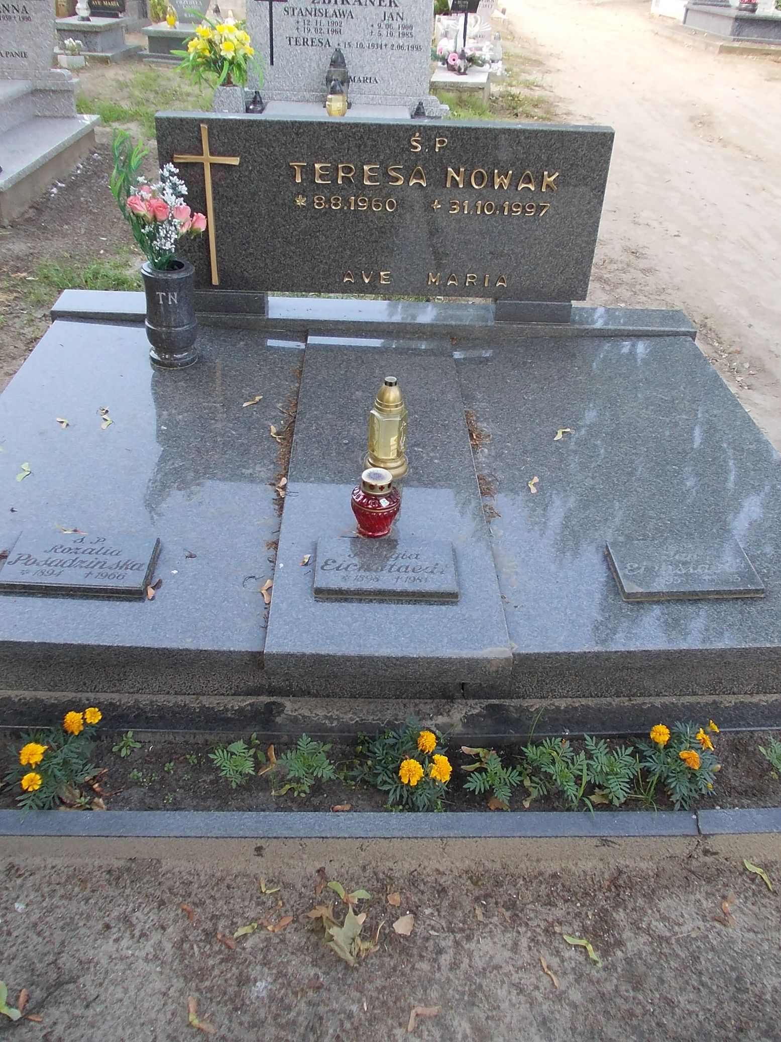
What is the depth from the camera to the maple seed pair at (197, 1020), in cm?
127.1
